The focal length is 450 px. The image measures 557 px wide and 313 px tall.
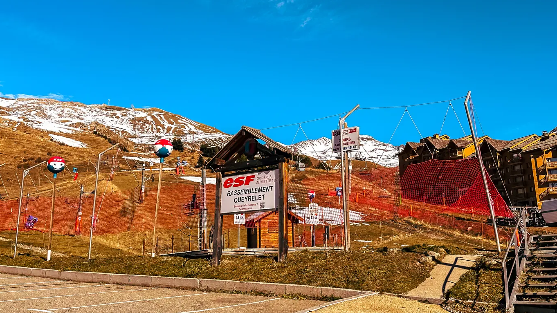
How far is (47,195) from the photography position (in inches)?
2239

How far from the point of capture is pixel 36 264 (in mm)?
23368

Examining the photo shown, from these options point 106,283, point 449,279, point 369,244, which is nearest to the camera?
point 449,279

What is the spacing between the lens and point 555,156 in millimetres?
70187

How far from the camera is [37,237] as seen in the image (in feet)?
125

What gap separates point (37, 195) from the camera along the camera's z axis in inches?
2208

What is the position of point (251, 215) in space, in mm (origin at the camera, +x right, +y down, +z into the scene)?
(-1641, 3719, 29034)

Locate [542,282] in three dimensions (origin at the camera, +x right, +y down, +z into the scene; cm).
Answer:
(784, 374, 1284)

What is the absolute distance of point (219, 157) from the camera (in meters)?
19.8

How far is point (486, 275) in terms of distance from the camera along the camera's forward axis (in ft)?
46.7

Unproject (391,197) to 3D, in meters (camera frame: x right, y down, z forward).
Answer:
(13.02, 4.68, 50.76)

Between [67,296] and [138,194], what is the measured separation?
3961 centimetres

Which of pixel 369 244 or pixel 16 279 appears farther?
pixel 369 244

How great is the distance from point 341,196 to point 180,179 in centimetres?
4096

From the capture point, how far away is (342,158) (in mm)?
19758

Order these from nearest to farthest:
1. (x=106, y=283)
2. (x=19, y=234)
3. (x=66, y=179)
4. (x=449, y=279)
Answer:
1. (x=449, y=279)
2. (x=106, y=283)
3. (x=19, y=234)
4. (x=66, y=179)

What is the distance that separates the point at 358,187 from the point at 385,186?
7.78 metres

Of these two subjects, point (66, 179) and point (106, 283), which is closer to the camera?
point (106, 283)

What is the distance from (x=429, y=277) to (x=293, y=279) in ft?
15.6

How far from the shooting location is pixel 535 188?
227ft

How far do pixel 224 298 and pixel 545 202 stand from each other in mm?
33555

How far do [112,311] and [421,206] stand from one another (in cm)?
3830

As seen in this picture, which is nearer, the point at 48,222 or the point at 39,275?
the point at 39,275
